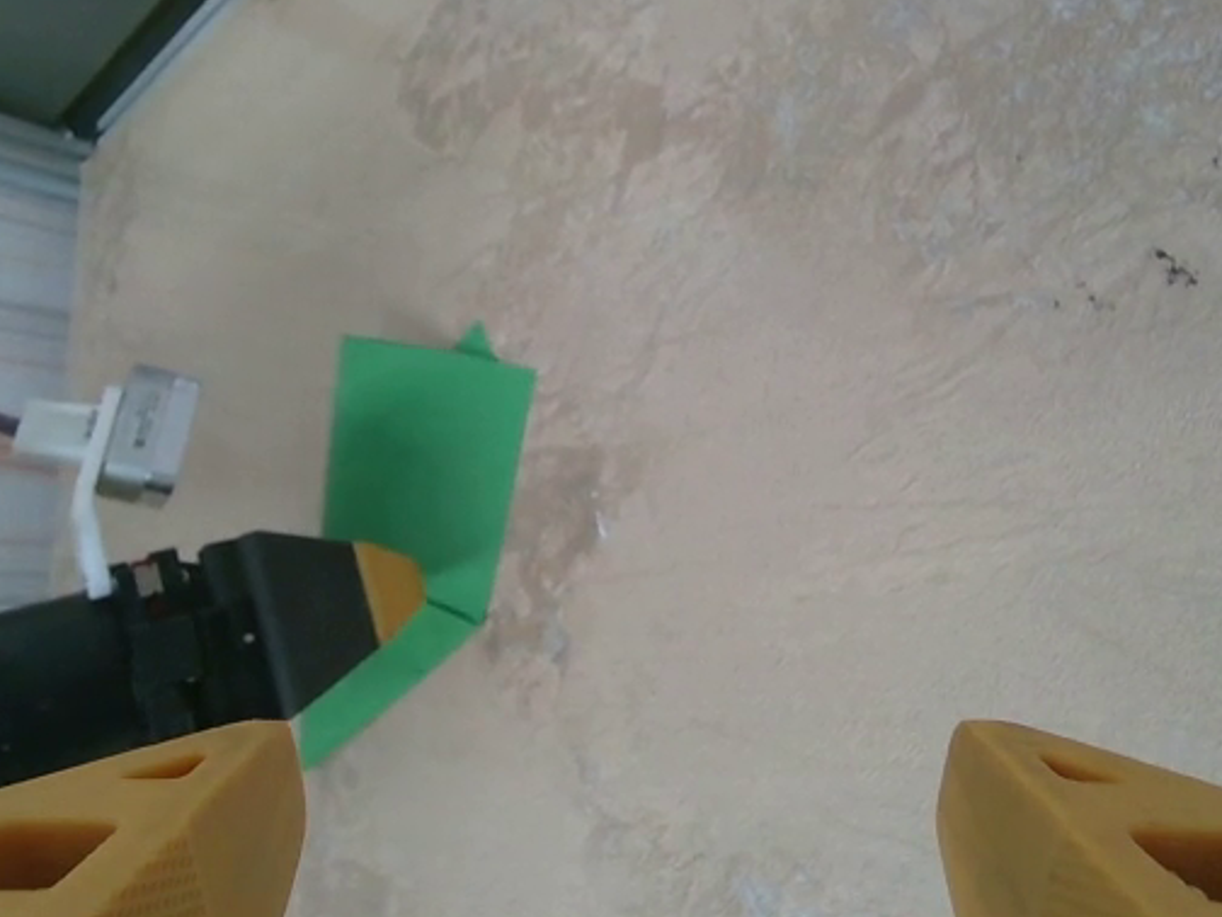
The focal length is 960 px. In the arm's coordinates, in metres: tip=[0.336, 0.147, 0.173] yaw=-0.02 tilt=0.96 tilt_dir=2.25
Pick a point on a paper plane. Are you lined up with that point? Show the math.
Paper plane: pixel (423, 464)
Where the gripper would land, going straight down: (1121, 692)
Gap right in the picture ~ -0.259 m
Gap up in the picture ~ 0.080 m
Picture right, in the arm's axes = (cos(yaw), sin(yaw)) = (cos(-0.02), sin(-0.02)) = (1.000, -0.020)
Picture up, in the arm's axes = (-sin(yaw), cos(yaw)) = (0.020, 1.000)
Move = gap right * picture right + gap up * picture up = -0.259 * (1.000, -0.020) + 0.080 * (0.020, 1.000) = (-0.257, 0.085) m
Target = tip + move = (0.336, 0.147) + (-0.257, 0.085) = (0.079, 0.232) m
Distance to move = sqrt((-0.257)**2 + 0.085**2) = 0.271 m
Lined up (within 0.02 m)? 0.271 >= 0.02, so no
